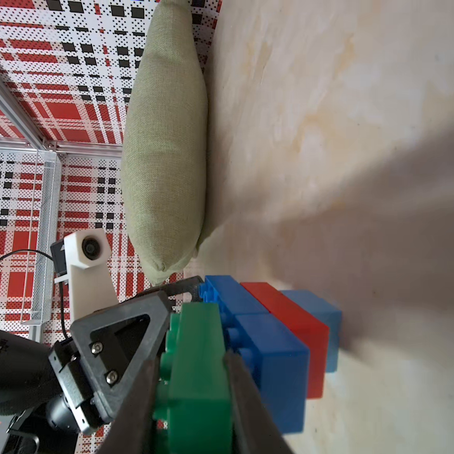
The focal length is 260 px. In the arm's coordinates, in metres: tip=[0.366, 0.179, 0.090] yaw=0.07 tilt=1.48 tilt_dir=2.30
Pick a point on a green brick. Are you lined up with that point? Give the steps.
Green brick: at (196, 394)
Going straight down, the gripper lands at: (394, 378)
Gap right in the picture ≈ 0.028 m, after correcting for the viewing angle (in raw pixels, the point is left of the landing spot)
Gap up in the picture ≈ -0.002 m
Picture right, in the arm's axes = (cos(yaw), sin(yaw)) = (cos(0.07), sin(0.07)) = (0.998, 0.070)
Picture up, in the arm's axes = (-sin(yaw), cos(yaw)) = (-0.070, 0.998)
Move = gap right × picture right + gap up × picture up = 0.028 × (0.998, 0.070) + (-0.002) × (-0.070, 0.998) = (0.028, 0.000) m
Target = tip + move = (0.366, 0.179) + (0.028, 0.000) = (0.394, 0.179) m
Length of the move = √(0.028² + 0.000²) = 0.028 m
Lined up (within 0.02 m)? 0.028 ≥ 0.02, so no
